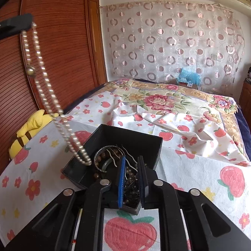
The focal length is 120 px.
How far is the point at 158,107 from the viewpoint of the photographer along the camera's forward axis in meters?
0.89

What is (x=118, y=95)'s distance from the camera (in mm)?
1077

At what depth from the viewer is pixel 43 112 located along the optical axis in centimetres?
58.9

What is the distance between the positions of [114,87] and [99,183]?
1.18 meters

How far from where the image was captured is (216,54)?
1126 millimetres

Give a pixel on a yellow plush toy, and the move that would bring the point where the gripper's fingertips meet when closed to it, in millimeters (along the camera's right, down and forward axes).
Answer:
(29,129), offset (-526, -26, 361)

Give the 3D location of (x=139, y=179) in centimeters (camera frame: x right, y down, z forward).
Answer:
(1.1, 4.3, 8.8)

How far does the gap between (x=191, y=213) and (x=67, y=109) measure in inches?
39.85

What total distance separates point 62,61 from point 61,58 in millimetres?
29

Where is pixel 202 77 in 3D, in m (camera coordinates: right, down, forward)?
(1.194, -0.765, 1.465)

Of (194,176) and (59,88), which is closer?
(194,176)

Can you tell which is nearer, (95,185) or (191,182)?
(95,185)

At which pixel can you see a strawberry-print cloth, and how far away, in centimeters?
[209,174], 17.7 centimeters

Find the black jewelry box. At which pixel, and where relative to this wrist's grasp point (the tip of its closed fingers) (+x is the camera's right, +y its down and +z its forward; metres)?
(132, 141), offset (0.005, -0.012, 0.093)

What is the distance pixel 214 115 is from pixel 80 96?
1229 mm

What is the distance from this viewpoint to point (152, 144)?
201 millimetres

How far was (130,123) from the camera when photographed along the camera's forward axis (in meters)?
0.74

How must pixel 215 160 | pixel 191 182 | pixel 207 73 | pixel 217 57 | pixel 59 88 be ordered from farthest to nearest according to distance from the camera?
1. pixel 207 73
2. pixel 217 57
3. pixel 59 88
4. pixel 215 160
5. pixel 191 182

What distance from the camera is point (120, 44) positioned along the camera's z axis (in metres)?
1.73

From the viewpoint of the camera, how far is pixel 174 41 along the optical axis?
135.0cm

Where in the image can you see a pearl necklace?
(52, 96)
